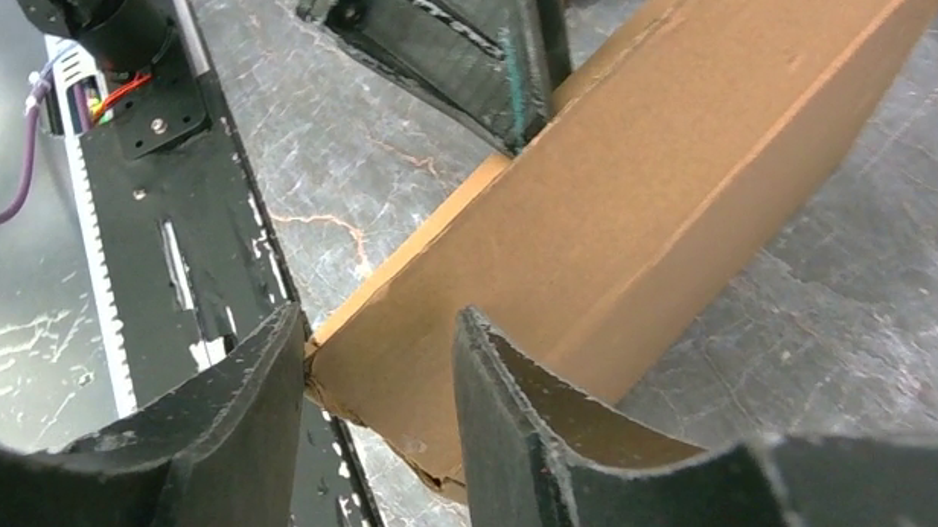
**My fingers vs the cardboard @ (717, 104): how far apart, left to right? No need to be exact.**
Looks like 0.09 m right.

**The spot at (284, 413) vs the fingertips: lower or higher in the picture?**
In the picture, the spot at (284, 413) appears lower than the fingertips.

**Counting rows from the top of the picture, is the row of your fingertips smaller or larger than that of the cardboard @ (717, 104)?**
The row number is larger for the fingertips.

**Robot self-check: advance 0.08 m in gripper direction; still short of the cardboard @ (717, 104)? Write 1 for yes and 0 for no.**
0

